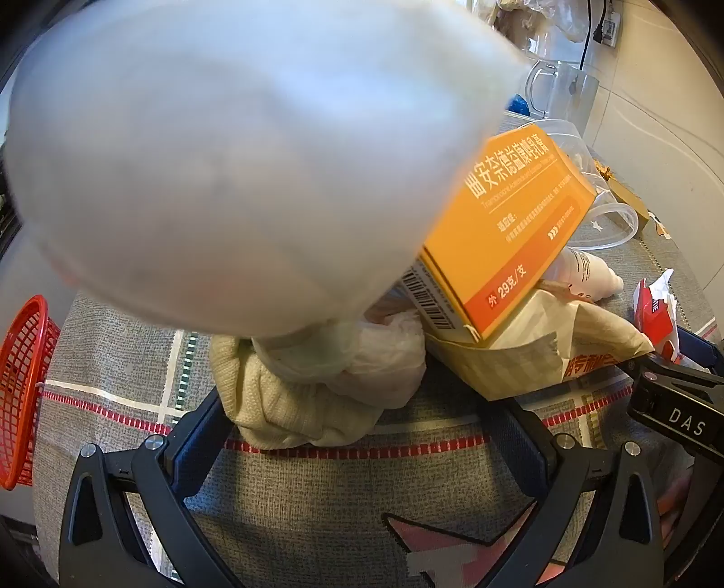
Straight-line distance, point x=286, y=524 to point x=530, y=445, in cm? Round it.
9
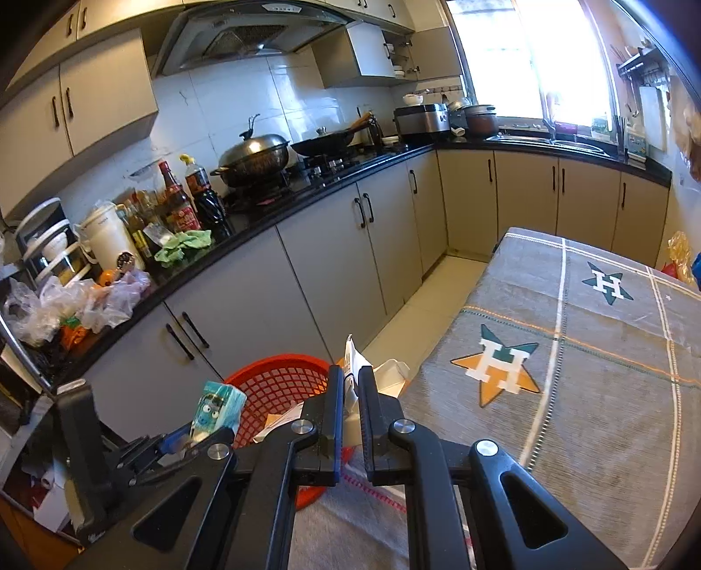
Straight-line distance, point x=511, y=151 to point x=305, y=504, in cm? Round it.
157
